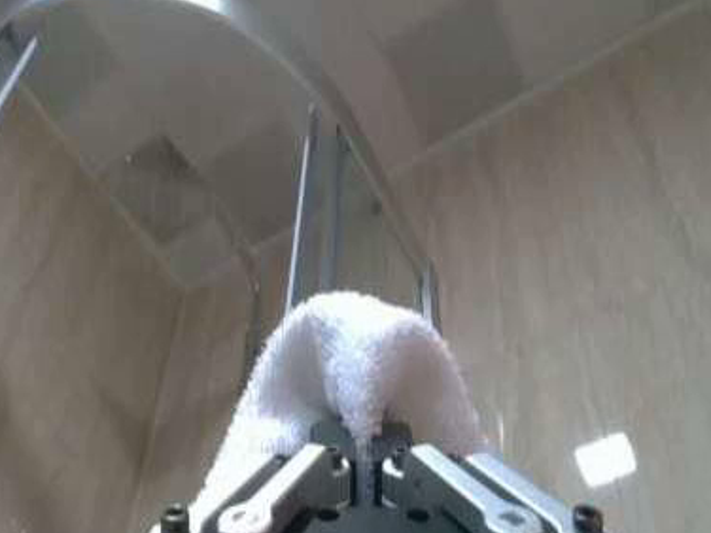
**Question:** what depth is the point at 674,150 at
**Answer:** 4.4ft

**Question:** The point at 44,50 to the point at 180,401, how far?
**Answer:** 2.6ft

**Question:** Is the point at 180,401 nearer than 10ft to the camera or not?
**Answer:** Yes

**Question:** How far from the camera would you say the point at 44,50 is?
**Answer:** 5.1ft

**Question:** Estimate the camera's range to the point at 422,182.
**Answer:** 5.6ft

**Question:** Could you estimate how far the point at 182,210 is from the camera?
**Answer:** 5.1ft

